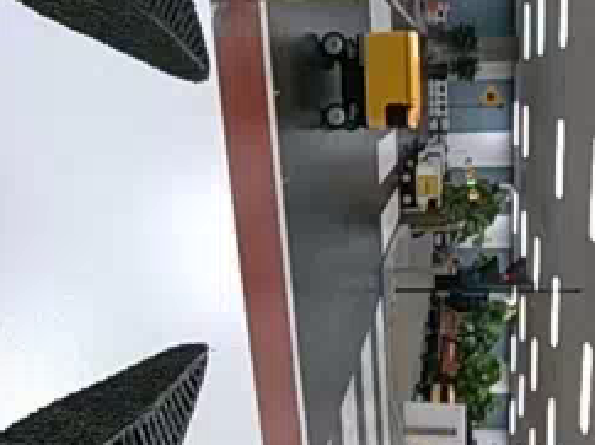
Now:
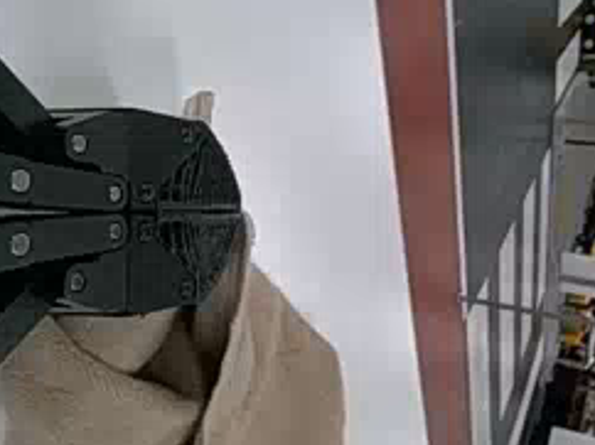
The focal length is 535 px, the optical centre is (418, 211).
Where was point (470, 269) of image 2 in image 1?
[311, 433]
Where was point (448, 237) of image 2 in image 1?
[286, 398]
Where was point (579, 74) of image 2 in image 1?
[401, 227]
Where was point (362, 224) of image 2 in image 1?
[213, 373]
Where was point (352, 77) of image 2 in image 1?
[204, 219]
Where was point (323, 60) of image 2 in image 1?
[175, 201]
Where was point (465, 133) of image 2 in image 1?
[299, 287]
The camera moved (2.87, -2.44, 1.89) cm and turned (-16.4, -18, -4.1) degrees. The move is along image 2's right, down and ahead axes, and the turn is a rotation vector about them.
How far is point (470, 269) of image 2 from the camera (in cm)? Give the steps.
Same point in image 1: (311, 433)
Lens distortion: small
Without the rotation = (311, 433) rotated by (16.4, 18, 4.1) degrees = (474, 264)
Shift in y = 264 - 269 = -5 px, too small to triangulate
Depth by eye ≈ 402.6 cm
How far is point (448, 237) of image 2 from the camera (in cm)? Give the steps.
Same point in image 1: (286, 398)
Lens distortion: small
Without the rotation = (286, 398) rotated by (16.4, 18, 4.1) degrees = (453, 231)
Shift in y = 231 - 237 = -6 px, too small to triangulate
Depth by eye ≈ 346.9 cm
